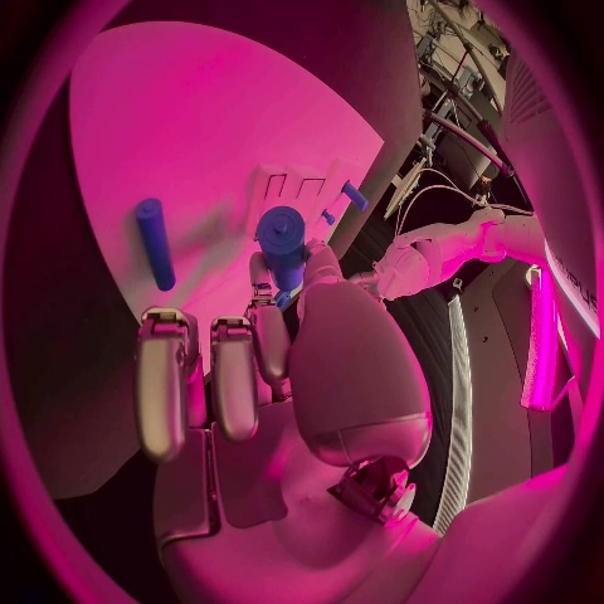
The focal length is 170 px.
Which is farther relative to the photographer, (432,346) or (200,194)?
(432,346)

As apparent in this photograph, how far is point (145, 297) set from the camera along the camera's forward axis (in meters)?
0.100

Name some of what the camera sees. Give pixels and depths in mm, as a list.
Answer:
- blue pin [155, 243]: 70 mm

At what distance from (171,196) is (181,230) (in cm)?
2.4

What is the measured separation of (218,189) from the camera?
0.101 m

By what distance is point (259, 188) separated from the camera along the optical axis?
0.399ft

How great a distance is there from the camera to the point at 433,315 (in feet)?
5.413

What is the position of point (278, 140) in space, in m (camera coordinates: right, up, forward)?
(-0.015, 0.101, 0.109)

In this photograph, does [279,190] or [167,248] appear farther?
[279,190]

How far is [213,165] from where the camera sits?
8.6 centimetres

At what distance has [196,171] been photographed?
8.0cm

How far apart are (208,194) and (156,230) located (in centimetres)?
4.4

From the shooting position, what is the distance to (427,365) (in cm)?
125.7

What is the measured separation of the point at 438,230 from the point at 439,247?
3.7 cm

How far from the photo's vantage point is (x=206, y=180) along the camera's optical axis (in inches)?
3.54

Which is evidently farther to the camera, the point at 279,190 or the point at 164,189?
the point at 279,190

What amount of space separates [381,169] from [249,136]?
16.36 inches

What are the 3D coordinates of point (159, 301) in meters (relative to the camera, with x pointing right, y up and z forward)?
(-0.117, 0.000, 0.115)
